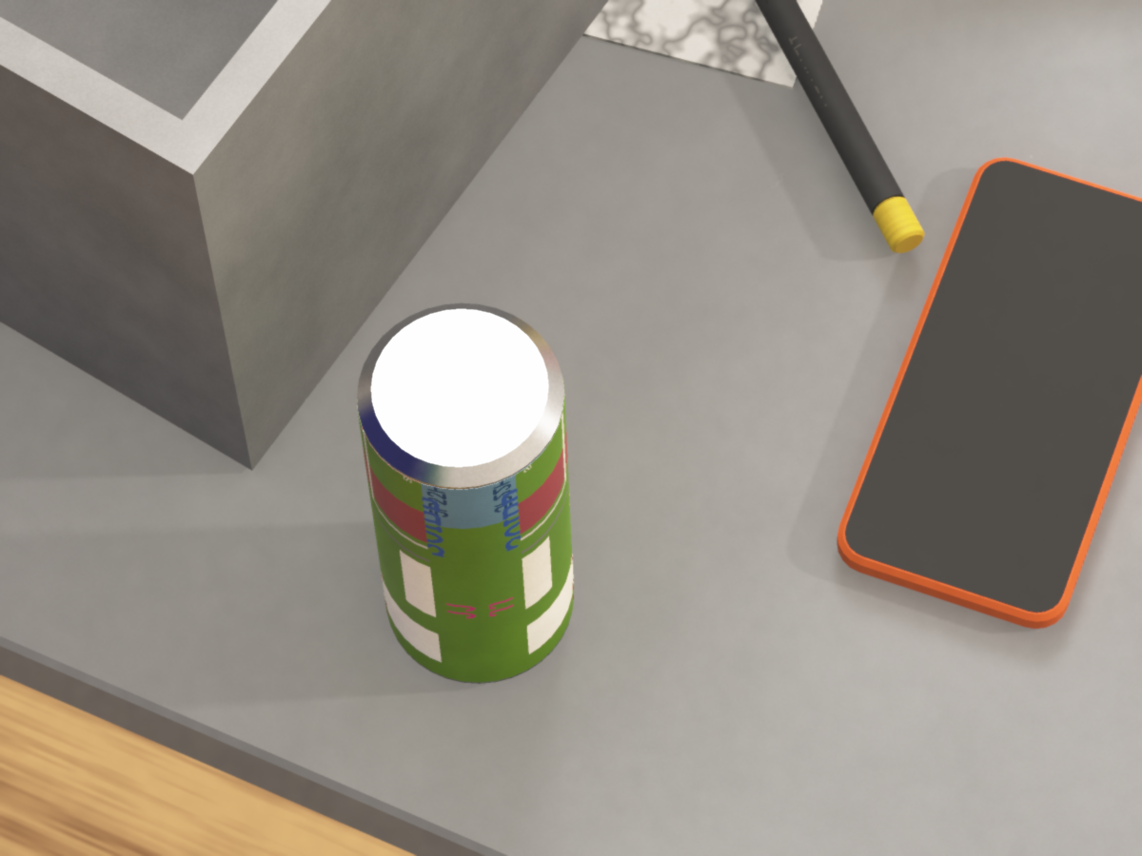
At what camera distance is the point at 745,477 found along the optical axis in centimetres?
121.1

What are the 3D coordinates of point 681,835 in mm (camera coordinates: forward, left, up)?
(1162, -31, -112)

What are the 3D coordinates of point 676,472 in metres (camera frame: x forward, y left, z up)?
(1.212, -0.030, -0.013)

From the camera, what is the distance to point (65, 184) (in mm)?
1118

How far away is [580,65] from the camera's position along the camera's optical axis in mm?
1274

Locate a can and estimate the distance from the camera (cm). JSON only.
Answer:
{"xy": [469, 490], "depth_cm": 106.8}

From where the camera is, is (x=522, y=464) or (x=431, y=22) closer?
(x=522, y=464)

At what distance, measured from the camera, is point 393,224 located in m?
1.21

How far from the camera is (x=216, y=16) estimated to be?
127.9 centimetres

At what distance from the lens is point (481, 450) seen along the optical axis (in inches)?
41.99

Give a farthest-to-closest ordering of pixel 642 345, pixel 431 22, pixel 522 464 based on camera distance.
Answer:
pixel 642 345, pixel 431 22, pixel 522 464

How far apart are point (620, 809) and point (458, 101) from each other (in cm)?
20.9

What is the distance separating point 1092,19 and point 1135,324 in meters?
0.11

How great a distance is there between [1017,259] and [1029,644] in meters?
0.12

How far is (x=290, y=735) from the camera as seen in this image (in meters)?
1.18

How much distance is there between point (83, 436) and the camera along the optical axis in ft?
4.01

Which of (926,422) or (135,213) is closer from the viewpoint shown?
(135,213)

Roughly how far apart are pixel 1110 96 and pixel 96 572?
1.097ft
